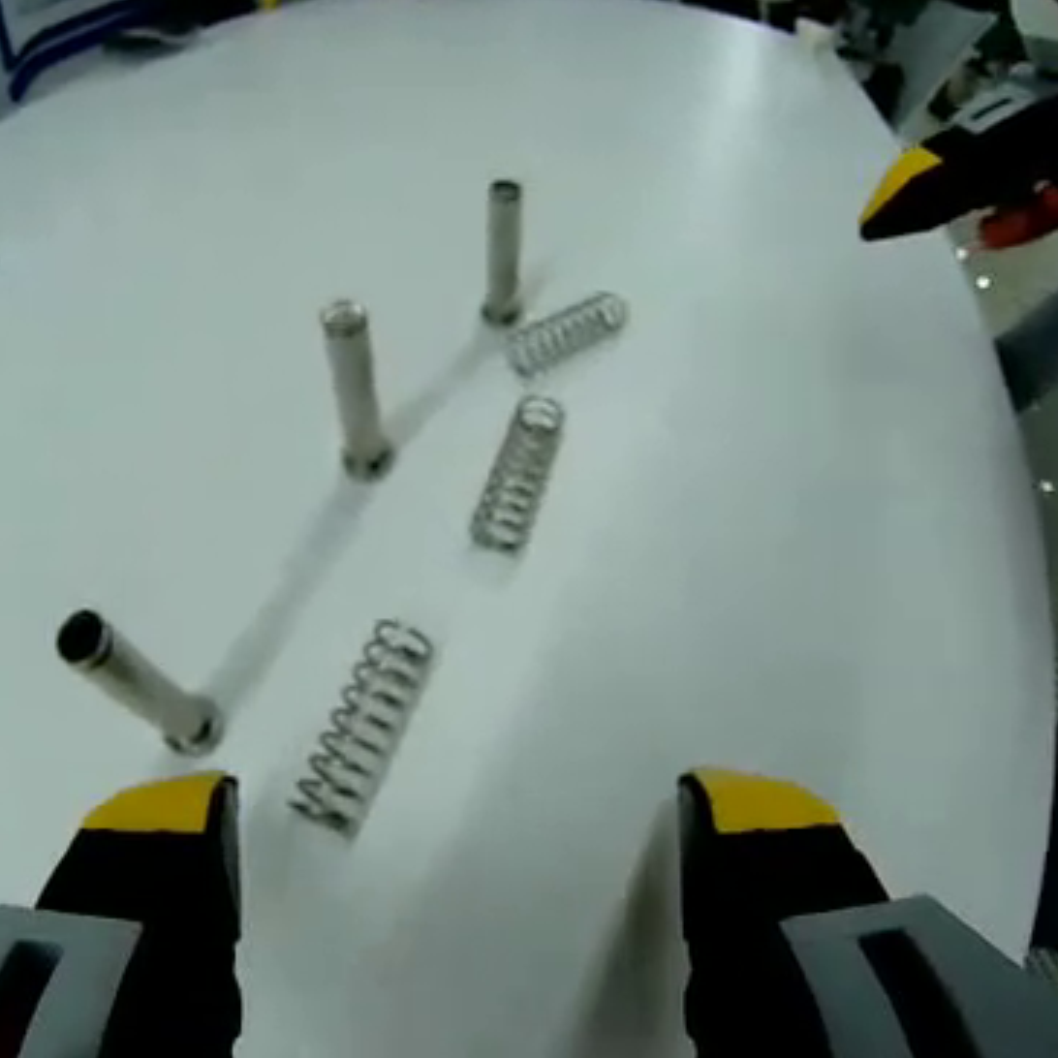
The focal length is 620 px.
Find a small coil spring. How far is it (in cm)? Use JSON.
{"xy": [344, 768], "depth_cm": 13.5}
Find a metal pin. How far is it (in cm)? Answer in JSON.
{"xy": [344, 321], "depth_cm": 14.7}
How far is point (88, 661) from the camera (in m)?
0.092
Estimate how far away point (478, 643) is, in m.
0.155
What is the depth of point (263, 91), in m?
0.474
